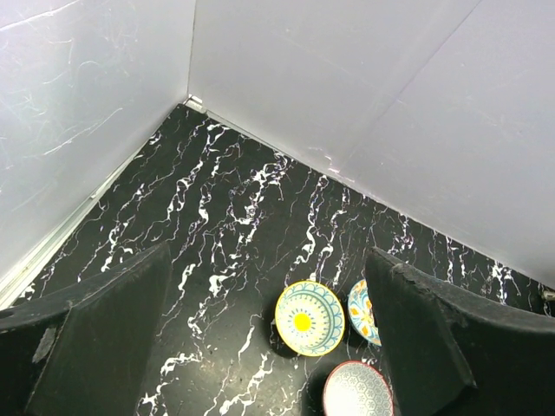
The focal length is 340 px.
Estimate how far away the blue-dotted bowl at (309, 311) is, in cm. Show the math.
Physical span ~ 12.1 cm
Edges: (310, 281), (310, 355)
Span in pixels = 355 - 281 = 74 px
Depth = focal length * physical span / span in pixels = 340 * 12.1 / 74 = 55.6 cm
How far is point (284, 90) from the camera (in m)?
0.70
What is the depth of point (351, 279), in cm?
68.2
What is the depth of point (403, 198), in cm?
78.6
